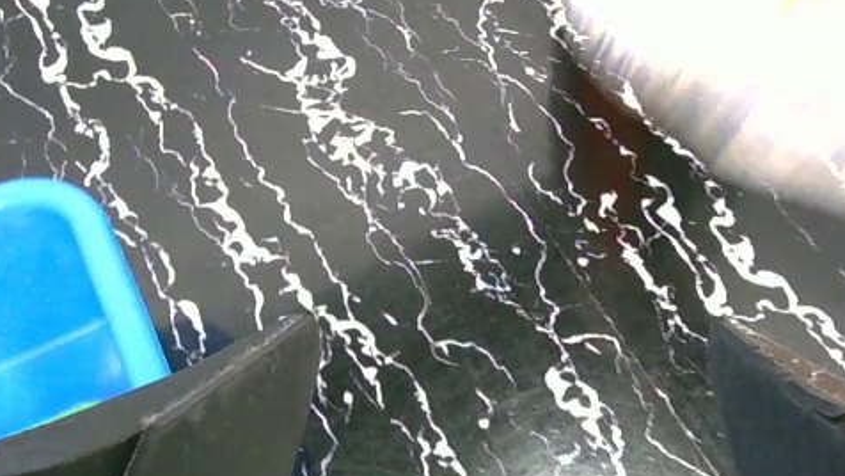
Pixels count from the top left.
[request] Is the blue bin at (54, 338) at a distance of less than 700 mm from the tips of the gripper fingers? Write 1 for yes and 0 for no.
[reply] 1
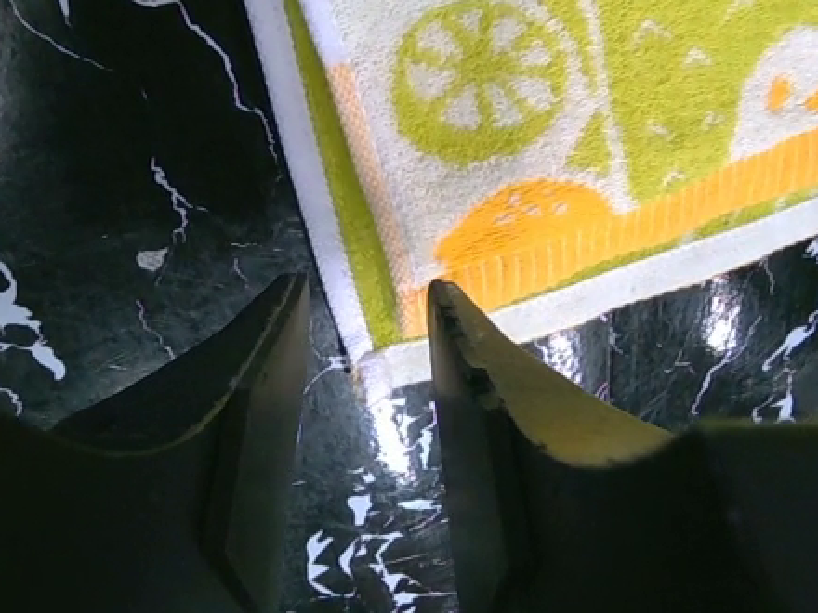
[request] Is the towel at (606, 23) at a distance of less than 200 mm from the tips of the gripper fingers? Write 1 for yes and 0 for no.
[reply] 1
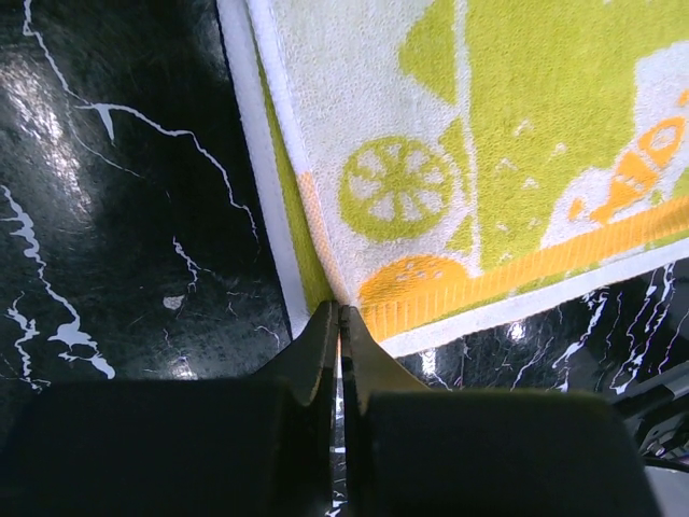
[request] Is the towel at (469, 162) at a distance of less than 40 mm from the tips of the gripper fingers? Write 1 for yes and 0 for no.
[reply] 0
